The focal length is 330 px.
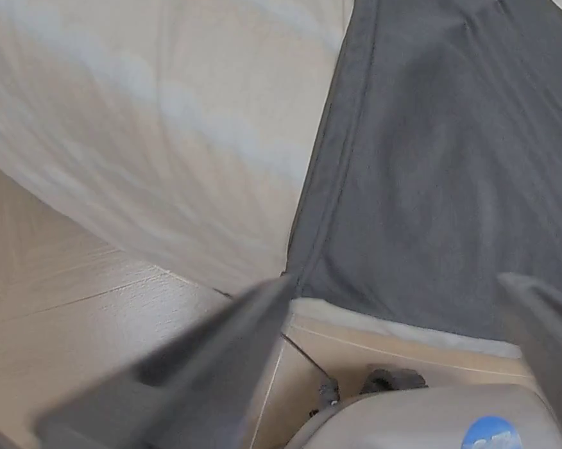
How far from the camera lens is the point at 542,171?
0.175 metres

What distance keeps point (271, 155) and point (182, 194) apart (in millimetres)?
62

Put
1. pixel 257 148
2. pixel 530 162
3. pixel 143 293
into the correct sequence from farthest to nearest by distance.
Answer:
pixel 143 293
pixel 530 162
pixel 257 148

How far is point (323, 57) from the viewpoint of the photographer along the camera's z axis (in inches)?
6.24

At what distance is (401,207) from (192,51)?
124 millimetres

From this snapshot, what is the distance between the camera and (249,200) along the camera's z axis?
17.0cm

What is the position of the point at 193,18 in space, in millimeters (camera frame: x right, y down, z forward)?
(-48, -94, 144)

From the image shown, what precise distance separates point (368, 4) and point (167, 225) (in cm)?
19.8

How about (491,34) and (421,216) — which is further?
(491,34)

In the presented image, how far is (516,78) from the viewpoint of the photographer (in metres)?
0.188

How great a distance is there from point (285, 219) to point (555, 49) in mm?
323

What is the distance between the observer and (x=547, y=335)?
69mm

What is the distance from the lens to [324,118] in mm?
153

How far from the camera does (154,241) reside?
0.295 metres

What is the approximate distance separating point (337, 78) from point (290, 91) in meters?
0.026

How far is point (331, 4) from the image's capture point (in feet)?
0.548

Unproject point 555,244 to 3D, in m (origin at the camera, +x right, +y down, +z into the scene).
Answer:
(0.172, 0.025, 0.173)

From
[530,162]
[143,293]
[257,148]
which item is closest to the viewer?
[257,148]

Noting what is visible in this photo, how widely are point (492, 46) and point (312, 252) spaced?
0.201 metres

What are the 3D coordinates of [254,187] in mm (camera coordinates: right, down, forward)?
(-13, -17, 163)

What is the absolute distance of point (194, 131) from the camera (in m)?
0.150

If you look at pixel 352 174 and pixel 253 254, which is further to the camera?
pixel 253 254

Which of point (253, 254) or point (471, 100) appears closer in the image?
point (471, 100)
